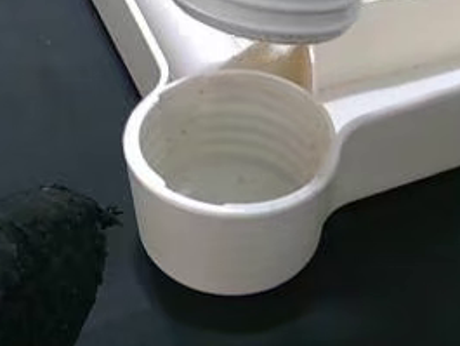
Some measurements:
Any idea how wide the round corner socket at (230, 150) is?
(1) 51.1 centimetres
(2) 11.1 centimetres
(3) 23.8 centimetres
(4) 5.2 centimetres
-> (4) 5.2 centimetres
